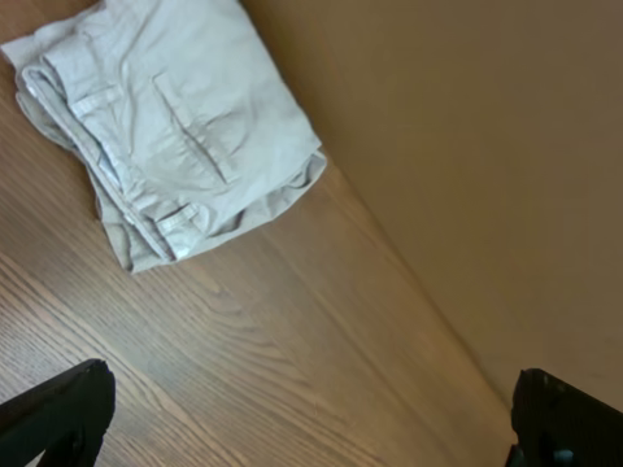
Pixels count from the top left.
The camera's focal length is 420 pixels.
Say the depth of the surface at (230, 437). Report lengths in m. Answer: 0.484 m
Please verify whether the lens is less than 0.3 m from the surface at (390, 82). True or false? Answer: False
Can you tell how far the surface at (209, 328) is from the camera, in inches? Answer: 19.0 in
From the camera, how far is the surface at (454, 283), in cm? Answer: 65.5 cm
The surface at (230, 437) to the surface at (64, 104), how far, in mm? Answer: 388 mm
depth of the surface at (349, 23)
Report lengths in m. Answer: 0.441 m
